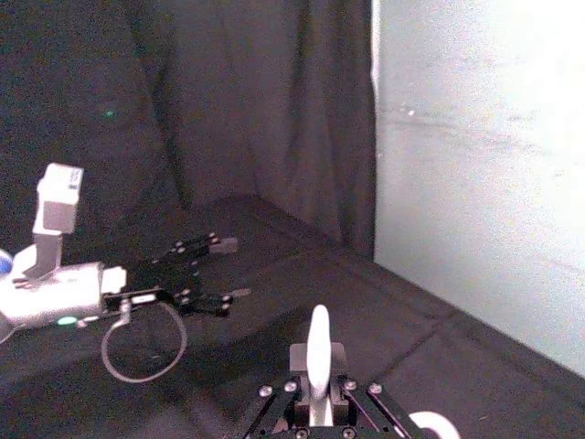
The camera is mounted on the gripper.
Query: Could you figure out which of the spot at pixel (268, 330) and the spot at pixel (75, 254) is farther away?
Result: The spot at pixel (75, 254).
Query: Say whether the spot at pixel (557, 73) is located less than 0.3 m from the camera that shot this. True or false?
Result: False.
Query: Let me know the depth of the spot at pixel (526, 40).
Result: 0.573 m.
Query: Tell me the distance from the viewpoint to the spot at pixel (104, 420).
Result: 0.372 m.
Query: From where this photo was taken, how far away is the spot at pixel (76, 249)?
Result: 0.739 m.
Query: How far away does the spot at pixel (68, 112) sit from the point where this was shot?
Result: 0.659 m.
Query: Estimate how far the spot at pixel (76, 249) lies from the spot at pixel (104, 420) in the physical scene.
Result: 0.469 m.
